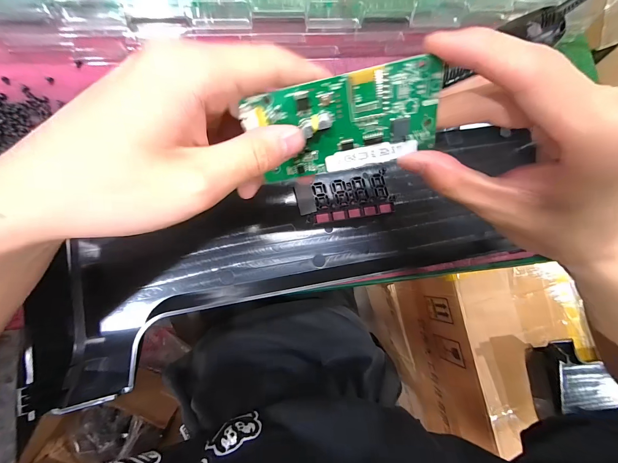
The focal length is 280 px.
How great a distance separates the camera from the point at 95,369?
0.210 m

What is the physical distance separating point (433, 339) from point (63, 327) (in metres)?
0.648

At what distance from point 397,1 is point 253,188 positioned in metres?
0.269

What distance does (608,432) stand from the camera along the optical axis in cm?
21.5

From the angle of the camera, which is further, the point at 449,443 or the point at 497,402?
the point at 497,402

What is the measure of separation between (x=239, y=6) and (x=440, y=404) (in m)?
0.826

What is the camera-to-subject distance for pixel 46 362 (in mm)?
188

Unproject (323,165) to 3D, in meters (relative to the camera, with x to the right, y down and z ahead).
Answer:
(0.008, -0.038, 0.157)

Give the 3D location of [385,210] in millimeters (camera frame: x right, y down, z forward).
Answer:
(73, -20, 266)

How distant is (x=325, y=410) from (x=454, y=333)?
0.352 metres

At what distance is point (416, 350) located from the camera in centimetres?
72.0

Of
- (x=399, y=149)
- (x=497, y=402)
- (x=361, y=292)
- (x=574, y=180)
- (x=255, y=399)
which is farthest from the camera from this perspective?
(x=361, y=292)

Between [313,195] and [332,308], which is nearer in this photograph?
[313,195]

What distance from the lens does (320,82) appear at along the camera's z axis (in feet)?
0.420

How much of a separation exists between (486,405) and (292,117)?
2.020 ft

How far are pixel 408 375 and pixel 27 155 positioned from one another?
954 millimetres

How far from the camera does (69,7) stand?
0.230m

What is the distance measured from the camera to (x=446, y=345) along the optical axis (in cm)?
57.5

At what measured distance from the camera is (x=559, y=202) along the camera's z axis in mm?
124

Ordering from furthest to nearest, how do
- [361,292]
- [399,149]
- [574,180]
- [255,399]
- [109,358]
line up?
1. [361,292]
2. [255,399]
3. [109,358]
4. [399,149]
5. [574,180]

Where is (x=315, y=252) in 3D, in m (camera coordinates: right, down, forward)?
(0.006, 0.019, 0.252)

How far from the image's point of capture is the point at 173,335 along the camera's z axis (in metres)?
0.950

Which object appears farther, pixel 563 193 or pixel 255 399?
pixel 255 399
